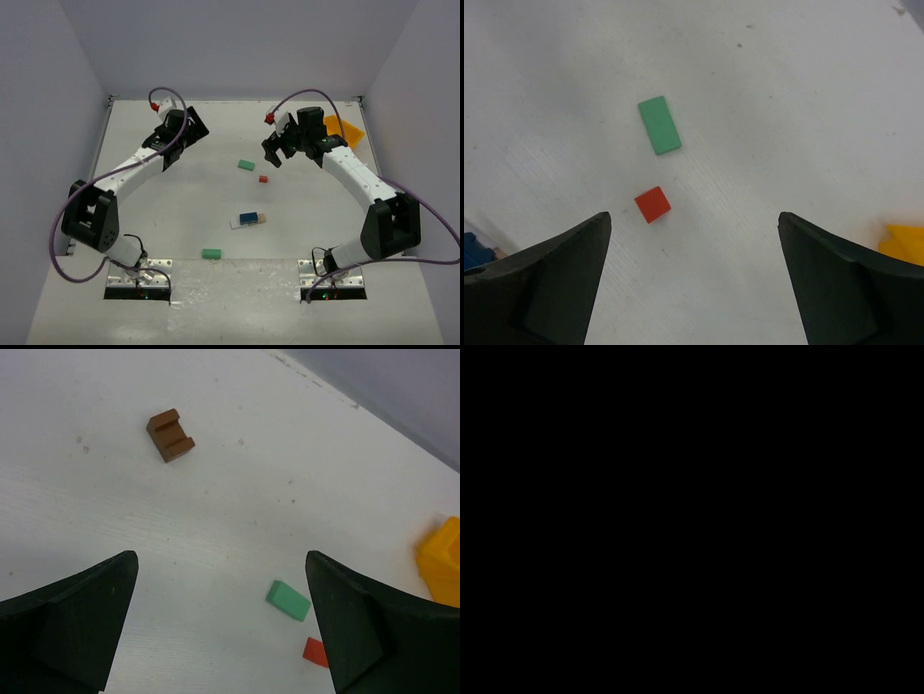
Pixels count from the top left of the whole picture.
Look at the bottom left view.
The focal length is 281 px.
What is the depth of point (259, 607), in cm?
36.2
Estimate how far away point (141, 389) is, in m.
0.310
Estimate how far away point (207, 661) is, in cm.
32.3
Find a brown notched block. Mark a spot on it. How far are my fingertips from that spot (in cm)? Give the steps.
Where the fingertips would meet: pixel (219, 569), depth ≈ 14.8 cm
Brown notched block: pixel (170, 435), depth ≈ 29.3 cm
Forward = object depth − fingertip depth = 29.3 − 14.8 = 14.5 cm
Right of the fingertips ≈ -5.9 cm
Down from the fingertips ≈ -11.7 cm
Total distance = √(forward² + right² + down²) = √(14.5² + (-5.9)² + (-11.7)²) = 19.5 cm
